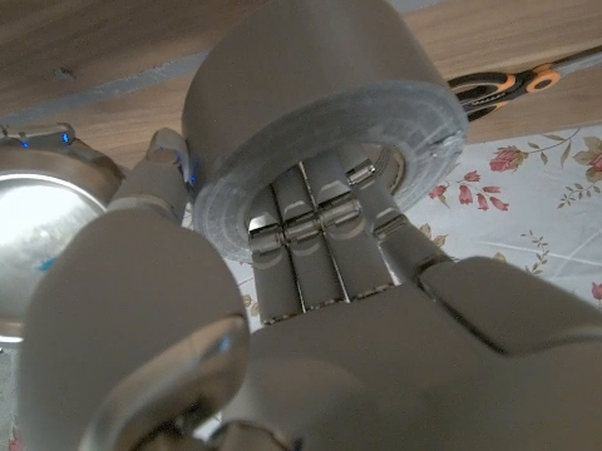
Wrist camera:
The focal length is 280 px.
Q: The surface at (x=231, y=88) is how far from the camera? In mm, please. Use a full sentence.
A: The surface at (x=231, y=88) is at a depth of 92 mm.
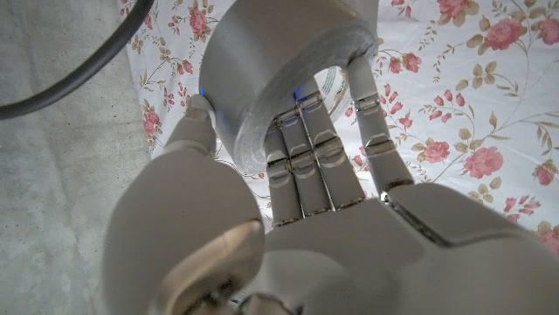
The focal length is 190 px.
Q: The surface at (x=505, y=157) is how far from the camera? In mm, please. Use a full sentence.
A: The surface at (x=505, y=157) is at a depth of 411 mm.
